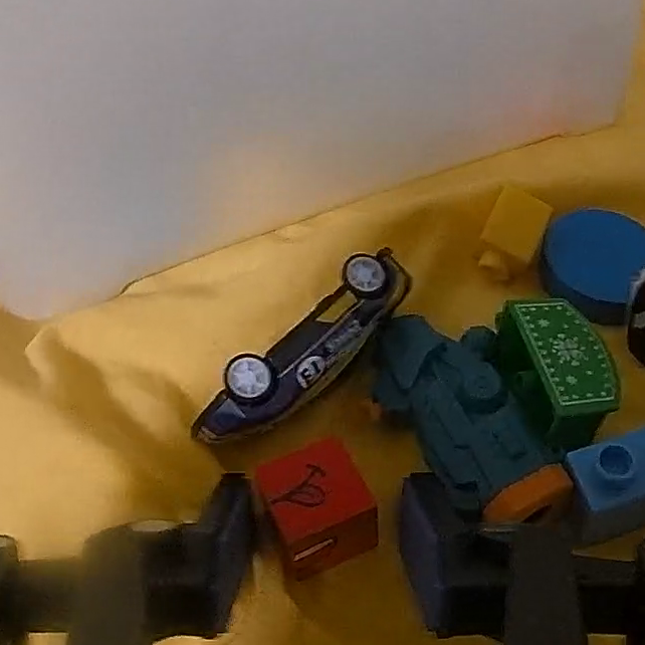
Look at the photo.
<question>If we keep only the pixel columns to the left of the red cube located at (314,504)'s center, is the blue brick located at (643,480)'s center kept?
[A] yes
[B] no</question>
<answer>B</answer>
<question>After mirroring the image top-to-bottom, which would appear higher, the yellow block located at (512,224) or the dark blue toy car?
[A] the yellow block
[B] the dark blue toy car</question>
<answer>B</answer>
<question>Reading the image from right to left, which do you come to first, the blue disc or the dark blue toy car?
[A] the dark blue toy car
[B] the blue disc</question>
<answer>B</answer>
<question>If I want to set a napkin beside the red cube located at (314,504) on the side away from the yellow block located at (512,224), which side of the red cube located at (314,504) is that in the image, right or left?
[A] right
[B] left</question>
<answer>B</answer>
<question>Which is nearer the left edge of the frame, the yellow block located at (512,224) or the dark blue toy car?
[A] the dark blue toy car
[B] the yellow block</question>
<answer>A</answer>
<question>Taking x as the pixel column, increasing rightward, which object would argmin over x return: the teal toy or the green block located at (562,355)?
[A] the teal toy
[B] the green block</question>
<answer>A</answer>
